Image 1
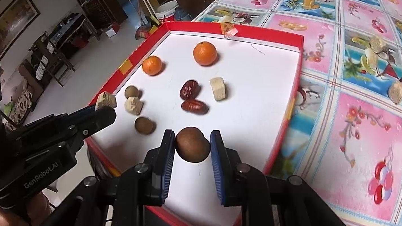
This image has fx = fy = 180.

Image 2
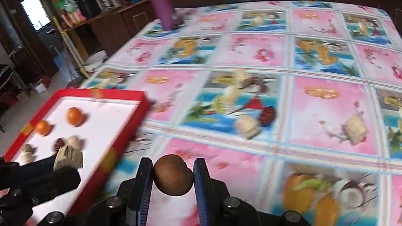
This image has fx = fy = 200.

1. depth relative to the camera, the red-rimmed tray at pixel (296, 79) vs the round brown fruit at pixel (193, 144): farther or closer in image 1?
farther
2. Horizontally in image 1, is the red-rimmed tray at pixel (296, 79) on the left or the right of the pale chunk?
right
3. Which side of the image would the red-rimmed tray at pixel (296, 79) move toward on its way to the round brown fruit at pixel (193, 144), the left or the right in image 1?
left
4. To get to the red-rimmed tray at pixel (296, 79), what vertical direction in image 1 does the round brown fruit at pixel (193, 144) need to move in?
up
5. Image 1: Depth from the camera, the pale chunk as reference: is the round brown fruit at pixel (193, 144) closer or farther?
closer
